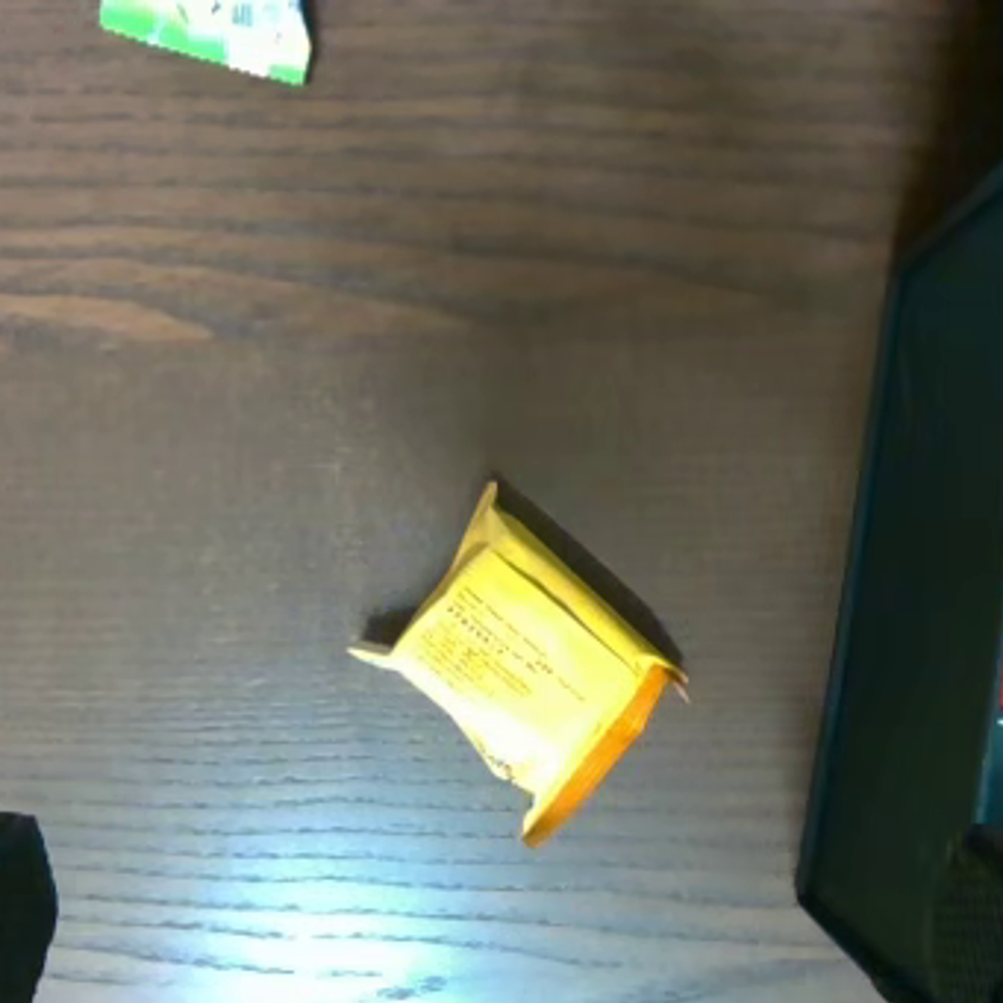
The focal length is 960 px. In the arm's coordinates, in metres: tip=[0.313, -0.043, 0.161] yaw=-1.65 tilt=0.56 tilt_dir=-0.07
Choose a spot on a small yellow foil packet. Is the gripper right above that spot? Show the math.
Small yellow foil packet: at (519, 651)
Spot straight below the gripper: (483, 726)
Error right in the image ≈ 0.010 m
Error up in the image ≈ 0.018 m
Image right, in the arm's axes = (cos(yaw), sin(yaw)) = (cos(-1.65), sin(-1.65)) = (-0.079, -0.997)
Image up, in the arm's axes = (-sin(yaw), cos(yaw)) = (0.997, -0.079)
Move = error right * image right + error up * image up = 0.010 * (-0.079, -0.997) + 0.018 * (0.997, -0.079) = (0.017, -0.011) m
New position = tip + move = (0.313, -0.043) + (0.017, -0.011) = (0.330, -0.054) m
Distance to move = sqrt(0.017^2 + (-0.011)^2) = 0.02025 m
Lined up (within 0.02 m)? 0.02025 >= 0.02, so no
